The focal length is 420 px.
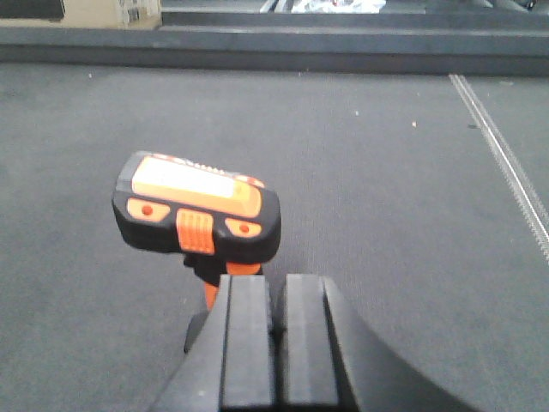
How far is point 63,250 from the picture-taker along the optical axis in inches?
18.77

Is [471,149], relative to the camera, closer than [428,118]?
Yes

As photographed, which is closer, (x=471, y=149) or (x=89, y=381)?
(x=89, y=381)

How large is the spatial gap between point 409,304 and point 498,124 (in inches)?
16.12

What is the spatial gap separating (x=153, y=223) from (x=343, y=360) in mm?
189

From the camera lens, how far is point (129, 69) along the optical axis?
0.913 m

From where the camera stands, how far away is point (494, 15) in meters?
1.030

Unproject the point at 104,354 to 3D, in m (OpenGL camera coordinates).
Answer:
(-0.149, -0.140, -0.371)

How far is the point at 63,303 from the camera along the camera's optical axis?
417 mm

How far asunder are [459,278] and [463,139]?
289 mm

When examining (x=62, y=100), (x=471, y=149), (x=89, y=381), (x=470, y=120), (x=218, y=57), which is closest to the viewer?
(x=89, y=381)

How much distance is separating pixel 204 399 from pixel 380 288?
37.2 centimetres

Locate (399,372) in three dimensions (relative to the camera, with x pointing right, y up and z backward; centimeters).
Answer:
(2.2, -3.2, -7.8)

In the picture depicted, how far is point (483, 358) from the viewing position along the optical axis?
0.361 m

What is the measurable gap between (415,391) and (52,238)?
50.7cm

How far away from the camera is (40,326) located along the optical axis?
0.396 metres

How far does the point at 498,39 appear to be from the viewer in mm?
794

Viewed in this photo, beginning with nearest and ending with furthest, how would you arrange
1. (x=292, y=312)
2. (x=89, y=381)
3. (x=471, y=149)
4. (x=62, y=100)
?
(x=292, y=312), (x=89, y=381), (x=471, y=149), (x=62, y=100)

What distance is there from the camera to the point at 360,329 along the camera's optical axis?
9.3 cm

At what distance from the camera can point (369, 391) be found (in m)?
0.071

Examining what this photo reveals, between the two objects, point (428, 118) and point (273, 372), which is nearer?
point (273, 372)

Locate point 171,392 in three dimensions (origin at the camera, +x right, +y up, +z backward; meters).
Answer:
(-0.018, -0.035, -0.074)

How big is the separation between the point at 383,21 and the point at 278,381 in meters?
1.104
